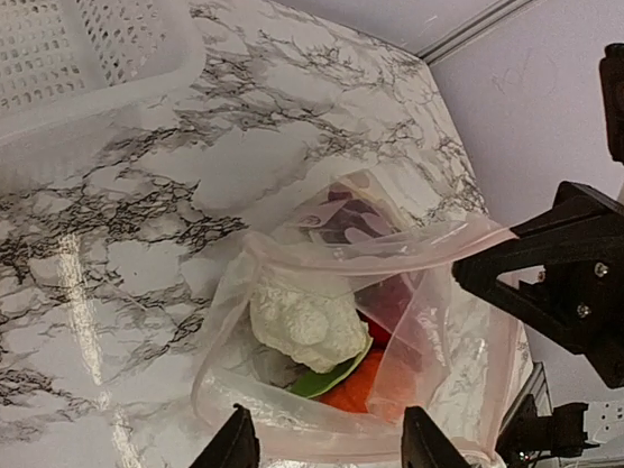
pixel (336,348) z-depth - 25 cm
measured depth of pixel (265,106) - 39 cm
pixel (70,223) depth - 23 cm
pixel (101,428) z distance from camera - 20 cm
